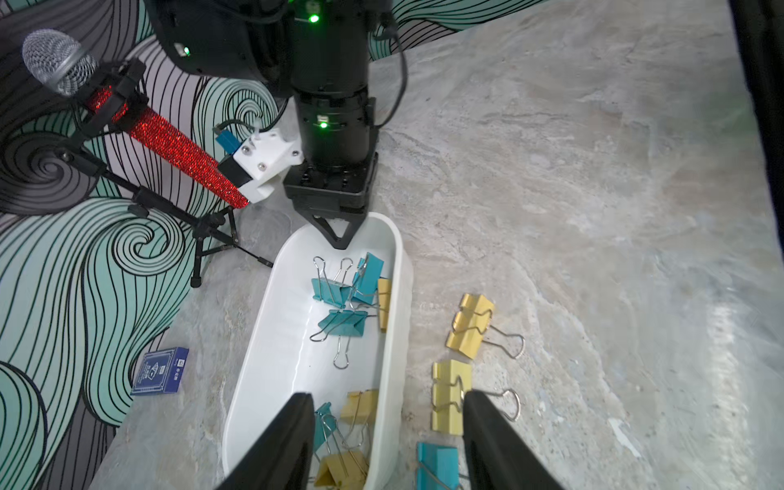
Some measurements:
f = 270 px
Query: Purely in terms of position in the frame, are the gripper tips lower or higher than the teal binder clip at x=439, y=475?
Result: higher
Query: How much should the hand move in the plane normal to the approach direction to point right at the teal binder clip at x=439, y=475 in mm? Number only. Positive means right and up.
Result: [39, -144]
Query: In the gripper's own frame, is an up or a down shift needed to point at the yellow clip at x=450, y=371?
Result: down
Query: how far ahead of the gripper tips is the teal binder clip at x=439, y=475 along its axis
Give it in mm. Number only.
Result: 49
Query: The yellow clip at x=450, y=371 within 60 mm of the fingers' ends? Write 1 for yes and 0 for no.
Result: 0
